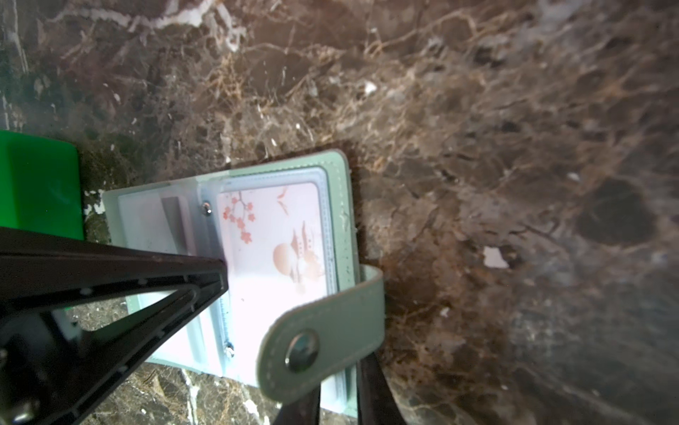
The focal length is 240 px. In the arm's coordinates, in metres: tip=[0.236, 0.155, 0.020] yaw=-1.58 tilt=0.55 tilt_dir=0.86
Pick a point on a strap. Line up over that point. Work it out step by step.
Strap: at (352, 340)
Where the gripper would land: (344, 342)
Error right in the picture ≈ 0.014 m
Error up in the picture ≈ 0.020 m
Picture right, in the arm's axes = (cos(yaw), sin(yaw)) = (cos(-1.58), sin(-1.58)) = (-0.009, -1.000)
Picture up, in the arm's axes = (-sin(yaw), cos(yaw)) = (1.000, -0.009)
Move = error right · picture right + error up · picture up = 0.014 · (-0.009, -1.000) + 0.020 · (1.000, -0.009) = (0.020, -0.014) m
Target = tip + move = (0.236, 0.155) + (0.020, -0.014) = (0.256, 0.141) m
Distance to move = √(0.020² + (-0.014)²) = 0.024 m
Lined up before moving (within 0.02 m)? 0.024 ≥ 0.02, so no
